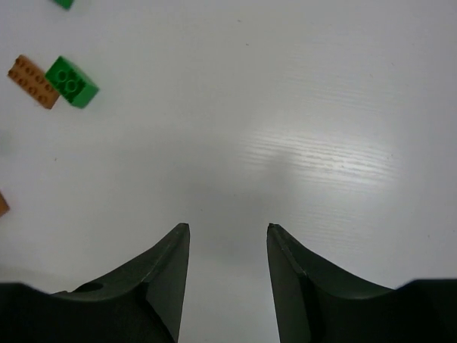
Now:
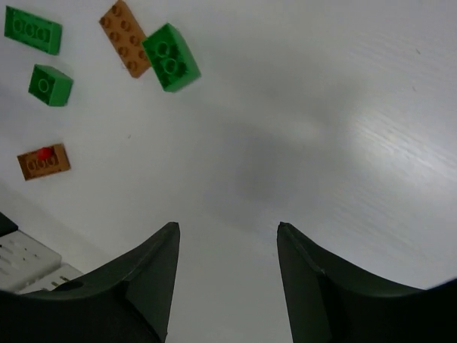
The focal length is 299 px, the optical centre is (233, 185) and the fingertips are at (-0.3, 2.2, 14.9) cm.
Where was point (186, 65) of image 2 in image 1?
[84, 81]
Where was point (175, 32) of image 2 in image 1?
[69, 61]
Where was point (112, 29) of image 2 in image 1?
[19, 76]
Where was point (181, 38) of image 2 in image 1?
[75, 65]
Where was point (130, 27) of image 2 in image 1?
[33, 71]
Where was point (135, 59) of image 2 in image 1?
[44, 93]
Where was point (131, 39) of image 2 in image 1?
[36, 79]
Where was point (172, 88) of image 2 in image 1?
[78, 103]
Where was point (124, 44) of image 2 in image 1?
[32, 84]
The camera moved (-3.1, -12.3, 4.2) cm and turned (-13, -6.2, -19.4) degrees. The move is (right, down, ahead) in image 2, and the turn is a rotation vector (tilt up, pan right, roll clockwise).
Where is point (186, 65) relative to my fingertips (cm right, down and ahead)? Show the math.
Same point in image 1: (84, 81)
Lens distortion: small
Without the rotation = (84, 81) rotated by (13, 6.2, 19.4) degrees = (163, -40)
Parallax in y = -40 - 65 = -105 px
Pixels from centre = -40 - 185 = -225 px
Depth = (focal length * move down - pixels from centre * move ahead) / parallax = (299 * (-12.3) - (-225) * 4.2) / (-105) = (-3677.7 - (-945)) / (-105) = -2732.7 / (-105) = 26.0 cm
Right of the camera = (x - centre x) * depth / focal length = (186 - 233) * 26.0 / 299 = -4.1 cm
Down from the camera = (y - centre y) * depth / focal length = (65 - 185) * 26.0 / 299 = -10.4 cm
From the fingertips = (right, down, depth) - fingertips = (-4.1, -10.4, 26.0) - (-0.3, 2.2, 14.9) = (-3.8, -12.6, 11.1) cm
Between the fingers? no
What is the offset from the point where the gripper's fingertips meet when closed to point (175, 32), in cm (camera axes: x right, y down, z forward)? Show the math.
Same point in image 1: (69, 61)
Lens distortion: small
Without the rotation = (69, 61) rotated by (13, 6.2, 19.4) degrees = (154, -69)
Parallax in y = -69 - 32 = -101 px
Pixels from centre = -69 - 185 = -254 px
Depth = (focal length * move down - pixels from centre * move ahead) / parallax = (299 * (-12.3) - (-254) * 4.2) / (-101) = (-3677.7 - (-1066.8)) / (-101) = -2610.9 / (-101) = 25.9 cm
Right of the camera = (x - centre x) * depth / focal length = (175 - 233) * 25.9 / 299 = -5.0 cm
Down from the camera = (y - centre y) * depth / focal length = (32 - 185) * 25.9 / 299 = -13.3 cm
From the fingertips = (right, down, depth) - fingertips = (-5.0, -13.3, 25.9) - (-0.3, 2.2, 14.9) = (-4.7, -15.5, 11.0) cm
Between the fingers? no
